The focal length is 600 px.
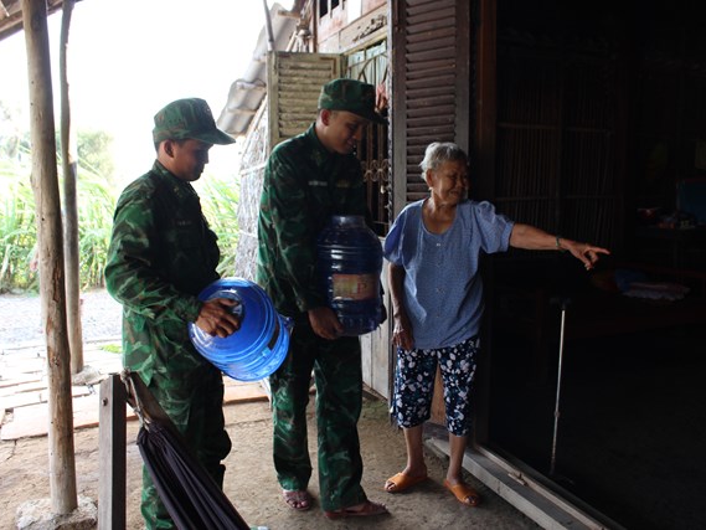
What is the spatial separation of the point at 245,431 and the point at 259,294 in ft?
6.84

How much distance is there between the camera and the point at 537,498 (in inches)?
119

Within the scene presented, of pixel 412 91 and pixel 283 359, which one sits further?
pixel 412 91

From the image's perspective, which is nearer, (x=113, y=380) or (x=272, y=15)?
(x=113, y=380)

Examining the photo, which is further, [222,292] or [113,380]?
[222,292]

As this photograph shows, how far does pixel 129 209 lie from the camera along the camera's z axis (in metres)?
2.14

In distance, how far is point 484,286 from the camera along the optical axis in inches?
135

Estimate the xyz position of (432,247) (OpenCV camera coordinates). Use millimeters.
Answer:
(409, -89, 3097)

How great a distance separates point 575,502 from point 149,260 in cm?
230

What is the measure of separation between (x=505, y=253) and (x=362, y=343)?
76.4 inches

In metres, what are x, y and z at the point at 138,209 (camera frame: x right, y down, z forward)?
(-0.76, -0.20, 2.14)

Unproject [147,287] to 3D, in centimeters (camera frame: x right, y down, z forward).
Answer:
(-70, 8, 206)

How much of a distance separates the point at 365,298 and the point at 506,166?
11.3ft

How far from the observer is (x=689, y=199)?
6.68m

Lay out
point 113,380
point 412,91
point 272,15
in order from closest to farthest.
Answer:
point 113,380 < point 412,91 < point 272,15

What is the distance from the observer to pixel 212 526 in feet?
5.35

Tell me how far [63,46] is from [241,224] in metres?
2.55

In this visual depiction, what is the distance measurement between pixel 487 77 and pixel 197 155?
70.3 inches

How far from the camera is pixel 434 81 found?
3516 mm

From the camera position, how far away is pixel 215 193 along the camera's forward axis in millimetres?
10870

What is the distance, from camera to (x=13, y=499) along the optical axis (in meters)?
3.33

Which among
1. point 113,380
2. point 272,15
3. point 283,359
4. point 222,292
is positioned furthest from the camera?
point 272,15

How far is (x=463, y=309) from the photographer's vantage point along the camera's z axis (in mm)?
3092
